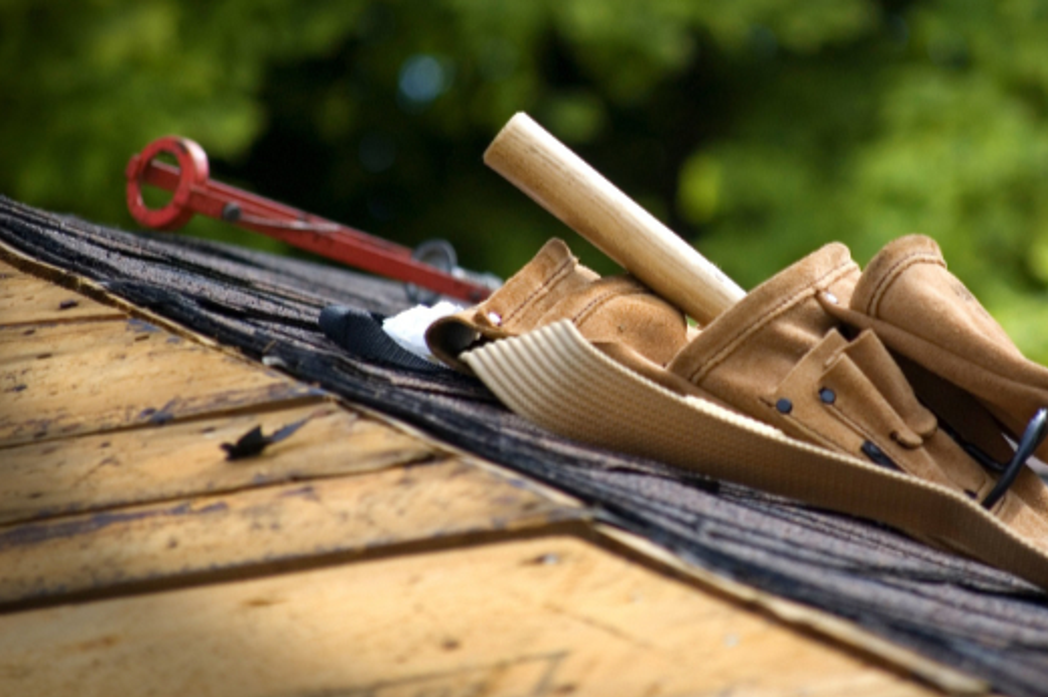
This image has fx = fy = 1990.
| estimated width of the wooden hammer handle at x=609, y=218 | 34mm |
| the leather tool pouch at x=823, y=397 camera range | 1057mm |
